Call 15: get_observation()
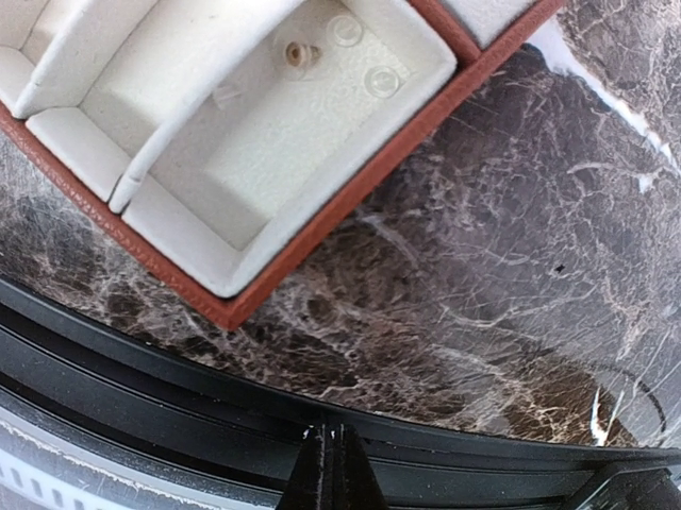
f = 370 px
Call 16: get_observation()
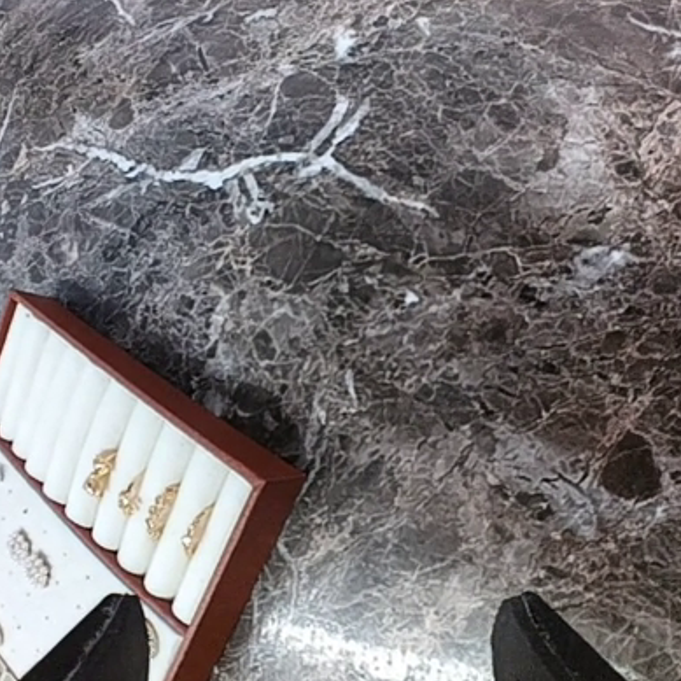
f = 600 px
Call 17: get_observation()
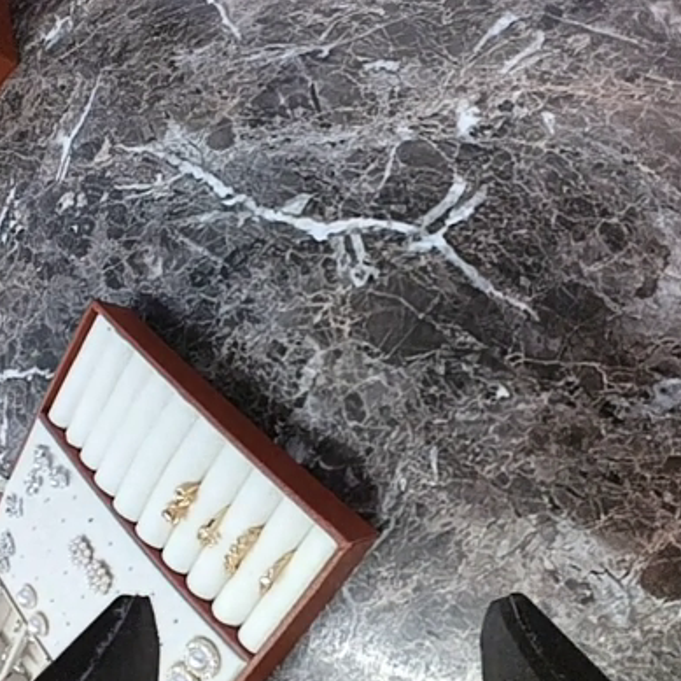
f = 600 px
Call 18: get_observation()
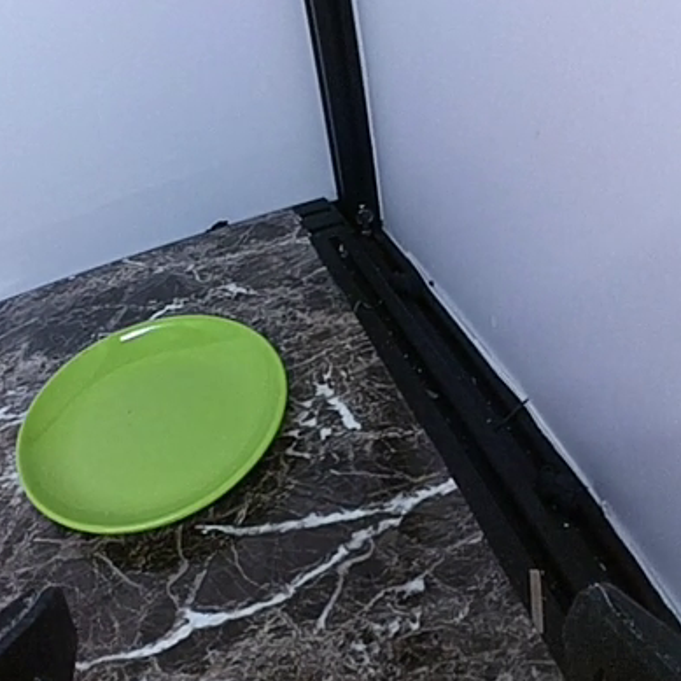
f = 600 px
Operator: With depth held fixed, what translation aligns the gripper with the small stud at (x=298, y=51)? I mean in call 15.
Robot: The gripper is lined up with the small stud at (x=298, y=51) once it moves 0.6 cm left and 9.5 cm up.
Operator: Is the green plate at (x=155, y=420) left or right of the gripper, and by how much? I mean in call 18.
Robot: The lateral shift required before the jaws line up with the green plate at (x=155, y=420) is 8.8 cm left.
